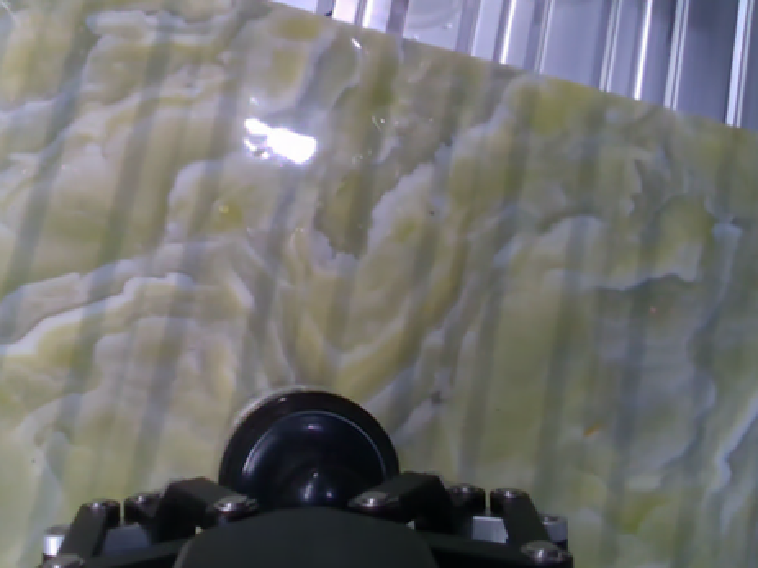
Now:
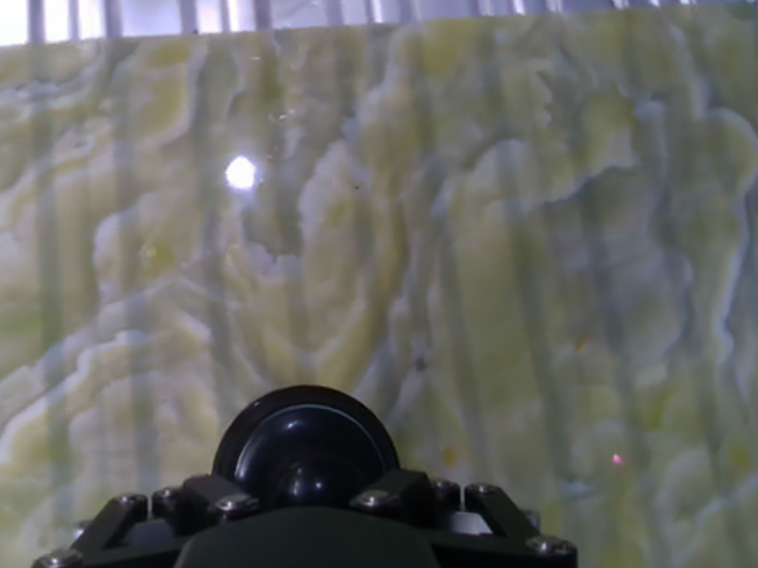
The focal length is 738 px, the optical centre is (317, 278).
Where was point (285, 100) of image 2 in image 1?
[392, 108]
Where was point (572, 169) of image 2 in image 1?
[637, 263]
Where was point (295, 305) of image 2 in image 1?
[339, 302]
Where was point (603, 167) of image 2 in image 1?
[666, 272]
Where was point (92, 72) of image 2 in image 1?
[222, 21]
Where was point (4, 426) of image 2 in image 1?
[37, 322]
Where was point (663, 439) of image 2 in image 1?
[636, 543]
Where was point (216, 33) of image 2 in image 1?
[348, 23]
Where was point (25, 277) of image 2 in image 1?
[100, 191]
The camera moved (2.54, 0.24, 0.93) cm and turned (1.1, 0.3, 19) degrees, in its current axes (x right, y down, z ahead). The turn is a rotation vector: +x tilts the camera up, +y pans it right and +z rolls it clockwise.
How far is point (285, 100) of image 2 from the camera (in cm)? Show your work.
Same point in image 1: (392, 108)
Lens distortion: small
Corrected for the turn = (392, 108) rotated by (-1.1, -0.3, -19) degrees = (331, 108)
Shift in x = 331 - 285 = 46 px
Pixels from centre = 331 - 317 = 14 px
Depth = (focal length * move right - pixels from centre * move ahead) / shift = (738 * 2.54 - 14 * 0.93) / 46 = (1874.52 - 13.02) / 46 = 1861.5 / 46 = 40.5 cm
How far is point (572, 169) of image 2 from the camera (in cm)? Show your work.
Same point in image 1: (637, 263)
Lens distortion: small
Corrected for the turn = (637, 263) rotated by (-1.1, -0.3, -19) degrees = (612, 175)
Shift in x = 612 - 572 = 40 px
Pixels from centre = 612 - 317 = 295 px
Depth = (focal length * move right - pixels from centre * move ahead) / shift = (738 * 2.54 - 295 * 0.93) / 40 = (1874.52 - 274.35) / 40 = 1600.17 / 40 = 40.0 cm
